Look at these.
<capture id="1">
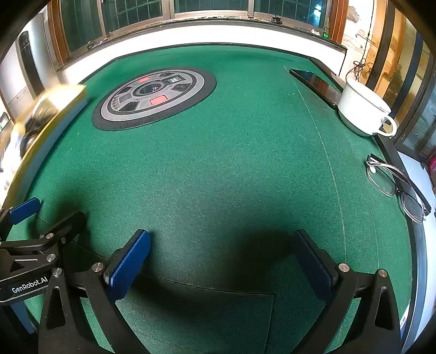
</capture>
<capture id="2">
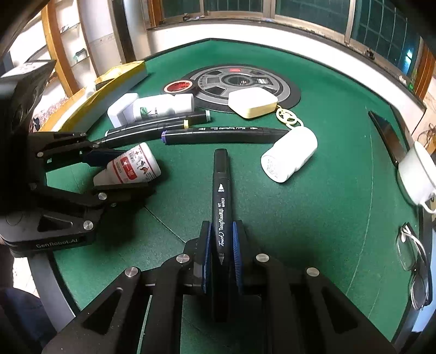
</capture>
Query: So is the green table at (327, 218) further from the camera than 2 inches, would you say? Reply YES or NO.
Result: YES
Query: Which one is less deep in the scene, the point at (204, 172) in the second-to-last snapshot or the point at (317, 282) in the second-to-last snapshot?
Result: point at (317, 282) in the second-to-last snapshot
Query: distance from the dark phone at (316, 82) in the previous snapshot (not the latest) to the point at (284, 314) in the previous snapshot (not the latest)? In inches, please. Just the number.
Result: 15.3
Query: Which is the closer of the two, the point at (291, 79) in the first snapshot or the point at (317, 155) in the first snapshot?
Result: point at (317, 155) in the first snapshot
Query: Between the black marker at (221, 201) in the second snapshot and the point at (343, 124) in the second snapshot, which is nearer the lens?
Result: black marker at (221, 201) in the second snapshot
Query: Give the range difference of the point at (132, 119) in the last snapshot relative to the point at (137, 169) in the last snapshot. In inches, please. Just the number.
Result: 2.6
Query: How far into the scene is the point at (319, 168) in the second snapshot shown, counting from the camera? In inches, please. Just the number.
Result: 6.2
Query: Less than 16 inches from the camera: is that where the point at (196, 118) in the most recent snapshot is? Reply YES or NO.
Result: YES
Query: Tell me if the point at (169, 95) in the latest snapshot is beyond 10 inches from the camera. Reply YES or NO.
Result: NO
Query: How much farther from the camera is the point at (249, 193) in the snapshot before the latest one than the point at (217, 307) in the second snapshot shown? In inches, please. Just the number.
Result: 1.7
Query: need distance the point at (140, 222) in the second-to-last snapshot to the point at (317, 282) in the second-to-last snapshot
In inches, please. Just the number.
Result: 4.9
